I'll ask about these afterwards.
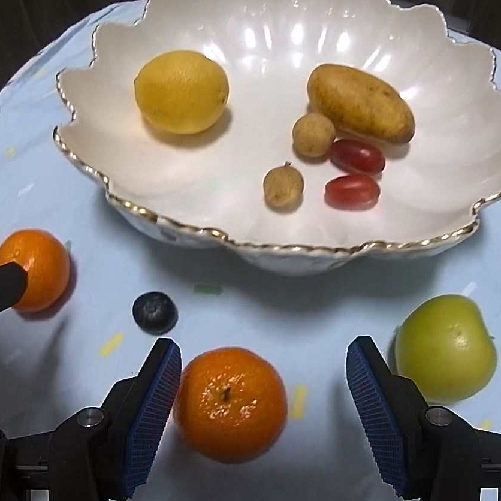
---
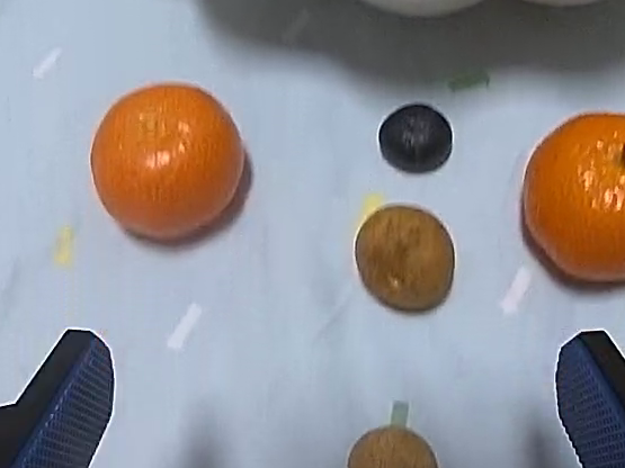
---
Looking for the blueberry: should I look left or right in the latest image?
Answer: right
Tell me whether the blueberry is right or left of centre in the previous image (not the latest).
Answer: left
